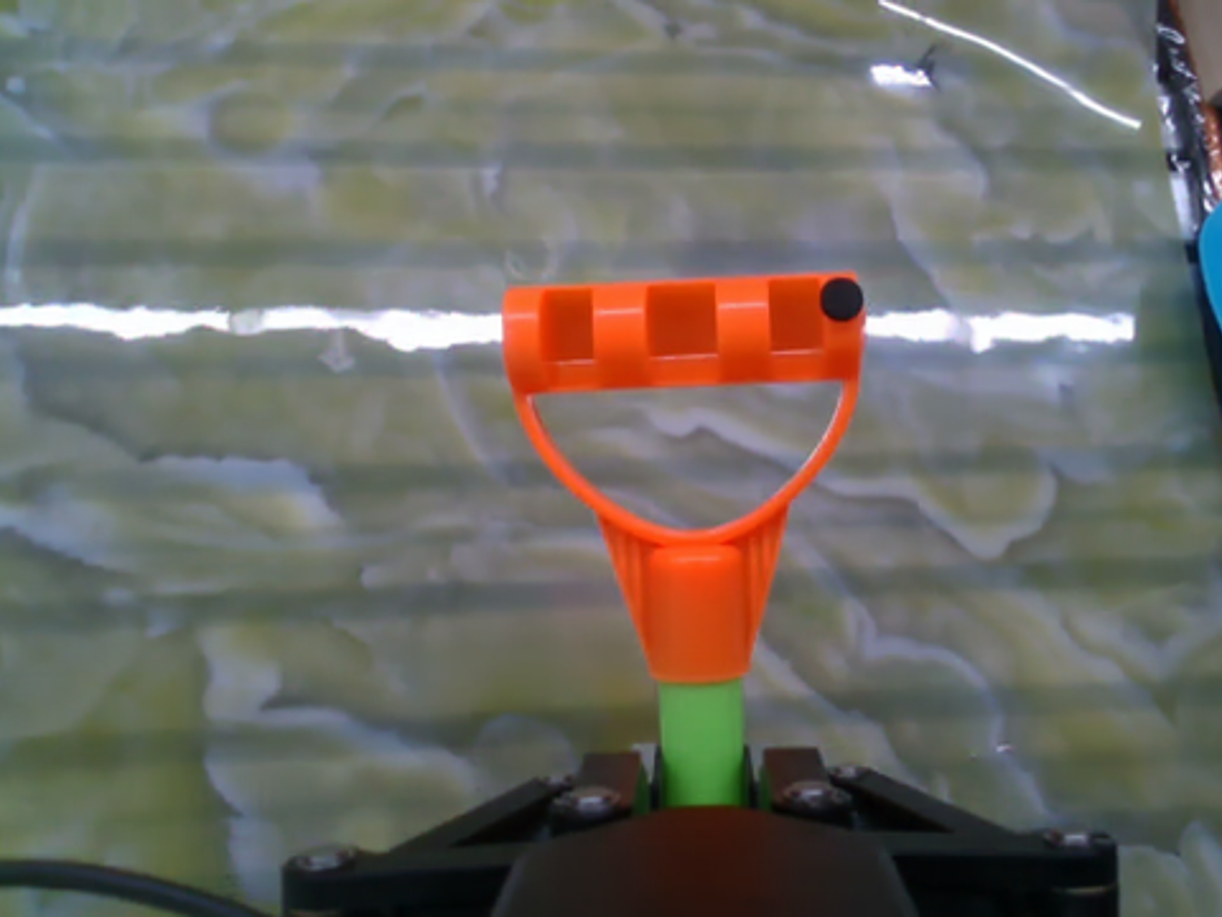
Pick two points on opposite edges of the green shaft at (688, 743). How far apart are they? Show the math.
Physical size ≈ 1.1 cm
Endpoints: (660, 745), (742, 742)
Size in the image = √((742 - 660)² + (745 - 742)²) = 82 px
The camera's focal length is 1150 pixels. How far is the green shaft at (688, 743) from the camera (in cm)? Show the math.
Depth = focal length · physical size / size in the image = 1150 · 1.1 / 82 = 15.4 cm
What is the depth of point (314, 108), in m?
0.41
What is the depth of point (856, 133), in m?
0.43
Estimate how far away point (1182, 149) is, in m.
0.45
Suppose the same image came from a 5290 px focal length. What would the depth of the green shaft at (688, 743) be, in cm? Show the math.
Depth = focal length · physical size / size in the image = 5290 · 1.1 / 82 = 71.0 cm
